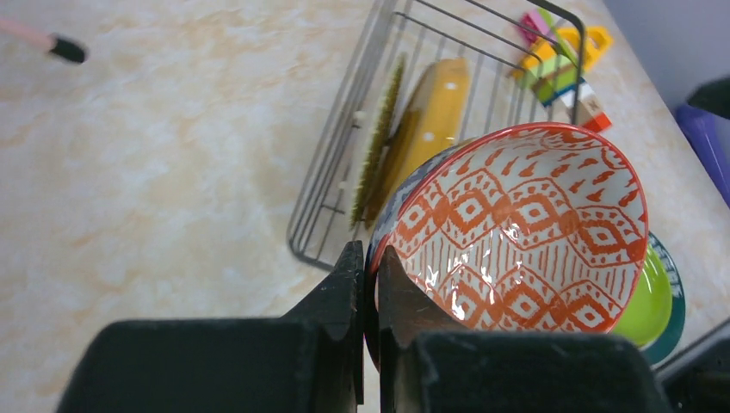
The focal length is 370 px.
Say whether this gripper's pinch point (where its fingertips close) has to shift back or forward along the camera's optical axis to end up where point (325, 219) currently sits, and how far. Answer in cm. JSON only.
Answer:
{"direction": "forward", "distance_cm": 28.2}

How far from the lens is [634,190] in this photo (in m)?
0.14

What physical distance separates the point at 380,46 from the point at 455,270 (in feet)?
1.44

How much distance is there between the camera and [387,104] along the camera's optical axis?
0.951 ft

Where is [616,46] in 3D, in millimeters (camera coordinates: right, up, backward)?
(431, 281, -644)

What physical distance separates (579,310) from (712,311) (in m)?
0.56

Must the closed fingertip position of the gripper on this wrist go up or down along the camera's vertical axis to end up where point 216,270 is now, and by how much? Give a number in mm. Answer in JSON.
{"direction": "down", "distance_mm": 48}

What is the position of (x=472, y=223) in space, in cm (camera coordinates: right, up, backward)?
(4.4, -0.7, -16.2)

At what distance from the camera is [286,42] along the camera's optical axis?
48.6 cm

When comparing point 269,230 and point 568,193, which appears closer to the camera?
point 568,193

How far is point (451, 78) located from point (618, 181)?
17.7cm

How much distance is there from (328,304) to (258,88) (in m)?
0.43

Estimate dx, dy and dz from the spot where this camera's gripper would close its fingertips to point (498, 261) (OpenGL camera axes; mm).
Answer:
(56, -5, -15)

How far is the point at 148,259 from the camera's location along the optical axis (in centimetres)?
37.5

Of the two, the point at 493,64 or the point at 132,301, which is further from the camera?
the point at 493,64

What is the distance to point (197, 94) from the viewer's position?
0.44m

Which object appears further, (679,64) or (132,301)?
(679,64)

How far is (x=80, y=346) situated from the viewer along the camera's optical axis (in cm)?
34.1

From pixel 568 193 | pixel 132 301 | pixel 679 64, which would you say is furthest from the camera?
pixel 679 64

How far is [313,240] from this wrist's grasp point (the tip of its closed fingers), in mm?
280

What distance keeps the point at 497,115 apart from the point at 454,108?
29.2 cm

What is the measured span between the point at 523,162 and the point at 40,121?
480 mm

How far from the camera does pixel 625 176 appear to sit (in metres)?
0.14

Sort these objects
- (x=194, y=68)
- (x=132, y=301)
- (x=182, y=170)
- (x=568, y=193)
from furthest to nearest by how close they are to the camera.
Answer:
(x=194, y=68) > (x=182, y=170) > (x=132, y=301) > (x=568, y=193)

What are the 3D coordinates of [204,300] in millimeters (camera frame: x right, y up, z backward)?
(-170, -96, -377)

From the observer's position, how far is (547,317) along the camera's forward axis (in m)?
0.16

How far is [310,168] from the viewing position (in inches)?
17.50
